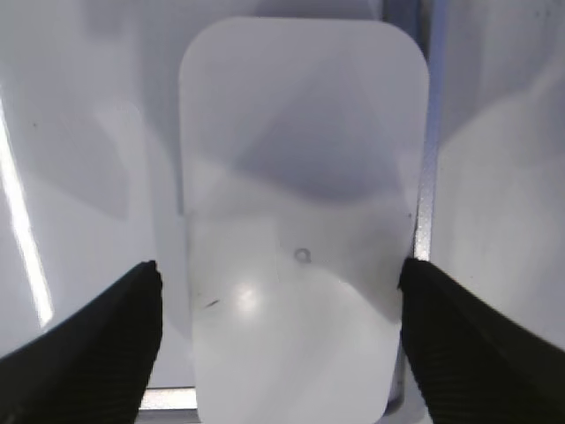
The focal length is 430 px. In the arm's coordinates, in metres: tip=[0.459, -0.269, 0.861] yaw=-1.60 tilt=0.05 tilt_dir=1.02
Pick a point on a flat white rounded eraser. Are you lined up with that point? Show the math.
Flat white rounded eraser: at (301, 222)
Going straight down, the gripper lands at: (280, 281)
Offset right in the picture ≈ 0.005 m
Offset up in the picture ≈ 0.018 m
Picture right, in the arm's axes = (cos(yaw), sin(yaw)) = (cos(-1.60), sin(-1.60)) = (-0.029, -1.000)
Picture up, in the arm's axes = (-sin(yaw), cos(yaw)) = (1.000, -0.029)
Move = offset right × picture right + offset up × picture up = 0.005 × (-0.029, -1.000) + 0.018 × (1.000, -0.029) = (0.018, -0.006) m
New position = tip + move = (0.459, -0.269) + (0.018, -0.006) = (0.477, -0.275) m
Distance to move = √(0.018² + (-0.006)²) = 0.019 m
Lined up (within 0.02 m)? 0.019 < 0.02, so yes
